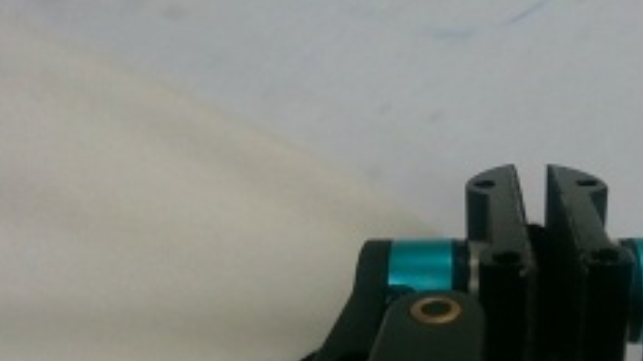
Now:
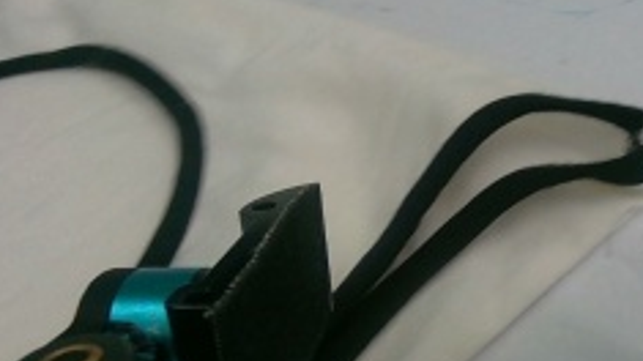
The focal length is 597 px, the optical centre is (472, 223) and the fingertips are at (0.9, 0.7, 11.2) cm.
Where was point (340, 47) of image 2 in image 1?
[60, 104]
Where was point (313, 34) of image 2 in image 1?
[11, 77]
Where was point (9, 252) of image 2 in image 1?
out of view
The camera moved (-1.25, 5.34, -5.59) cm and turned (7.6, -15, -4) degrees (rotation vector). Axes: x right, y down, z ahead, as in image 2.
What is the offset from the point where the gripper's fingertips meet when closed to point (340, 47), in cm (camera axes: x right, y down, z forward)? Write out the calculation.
In image 1: (60, 104)
Lens distortion: small
Without the rotation = (60, 104) rotated by (-7.6, 15, 4) degrees = (269, 175)
Disparity in y = 175 - 47 = 128 px
Pixels from centre = 175 - 223 = -48 px
Depth = (focal length * move down - pixels from centre * move ahead) / disparity = (597 * 5.34 - (-48) * (-5.59)) / 128 = (3187.98 - 268.32) / 128 = 2919.66 / 128 = 22.8 cm
Right of the camera = (x - centre x) * depth / focal length = (340 - 472) * 22.8 / 597 = -5.0 cm
Down from the camera = (y - centre y) * depth / focal length = (47 - 223) * 22.8 / 597 = -6.7 cm
From the fingertips = (right, down, depth) - fingertips = (-5.0, -6.7, 22.8) - (0.9, 0.7, 11.2) = (-5.9, -7.4, 11.6) cm
Between the fingers? no
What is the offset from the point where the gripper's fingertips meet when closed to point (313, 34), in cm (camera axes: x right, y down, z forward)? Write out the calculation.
In image 1: (11, 77)
Lens distortion: small
Without the rotation = (11, 77) rotated by (-7.6, 15, 4) degrees = (236, 152)
Disparity in y = 152 - 34 = 118 px
Pixels from centre = 152 - 223 = -71 px
Depth = (focal length * move down - pixels from centre * move ahead) / disparity = (597 * 5.34 - (-71) * (-5.59)) / 118 = (3187.98 - 396.89) / 118 = 2791.09 / 118 = 23.7 cm
Right of the camera = (x - centre x) * depth / focal length = (313 - 472) * 23.7 / 597 = -6.3 cm
Down from the camera = (y - centre y) * depth / focal length = (34 - 223) * 23.7 / 597 = -7.5 cm
From the fingertips = (right, down, depth) - fingertips = (-6.3, -7.5, 23.7) - (0.9, 0.7, 11.2) = (-7.2, -8.2, 12.5) cm
Between the fingers? no
